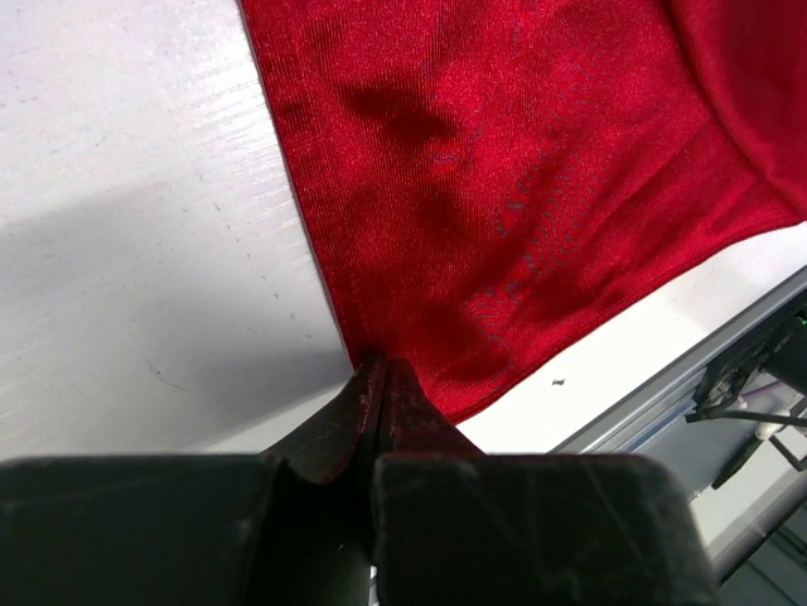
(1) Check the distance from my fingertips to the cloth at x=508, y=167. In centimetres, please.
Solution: 6.6
